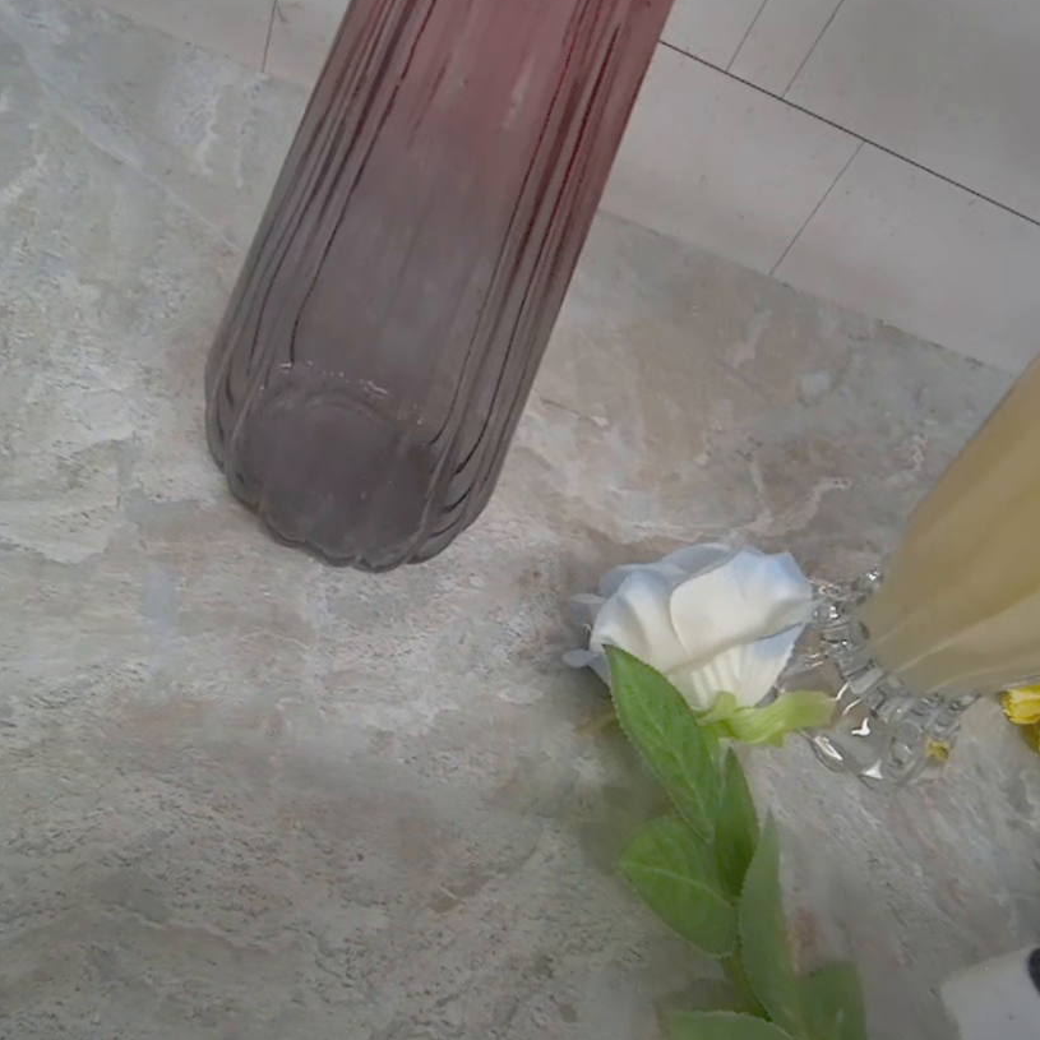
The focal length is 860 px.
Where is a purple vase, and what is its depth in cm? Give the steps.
Position in the image: (438, 190)
Opposite edges: (316, 82), (592, 218)
Size in pixels = √((592 - 316)² + (218 - 82)²) = 308 px
True size ≈ 7.3 cm
Distance = focal length × true size / size in pixels = 860 × 7.3 / 308 = 20.4 cm
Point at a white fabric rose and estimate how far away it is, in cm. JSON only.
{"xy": [702, 610], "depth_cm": 28.5}
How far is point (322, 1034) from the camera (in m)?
0.210
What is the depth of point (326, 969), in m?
0.218
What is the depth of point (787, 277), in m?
0.531
